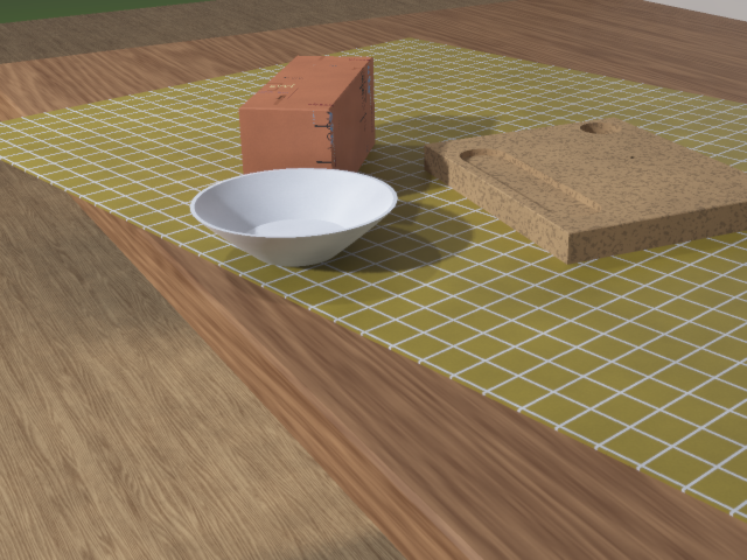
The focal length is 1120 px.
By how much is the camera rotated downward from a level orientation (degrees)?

23

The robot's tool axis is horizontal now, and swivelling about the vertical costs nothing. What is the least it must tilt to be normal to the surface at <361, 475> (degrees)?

0

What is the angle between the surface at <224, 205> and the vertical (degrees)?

47

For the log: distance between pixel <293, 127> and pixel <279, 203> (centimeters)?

4.2

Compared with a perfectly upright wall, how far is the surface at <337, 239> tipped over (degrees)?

47

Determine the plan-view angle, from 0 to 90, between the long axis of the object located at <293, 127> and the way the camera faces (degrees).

11

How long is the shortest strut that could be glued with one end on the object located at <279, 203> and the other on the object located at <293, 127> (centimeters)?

0.7

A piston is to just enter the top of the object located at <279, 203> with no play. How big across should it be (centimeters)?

9.6

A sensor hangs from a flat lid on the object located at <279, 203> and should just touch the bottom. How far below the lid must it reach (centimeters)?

2.0

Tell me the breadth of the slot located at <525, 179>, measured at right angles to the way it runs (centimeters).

2.8

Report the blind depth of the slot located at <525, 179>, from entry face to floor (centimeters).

0.4

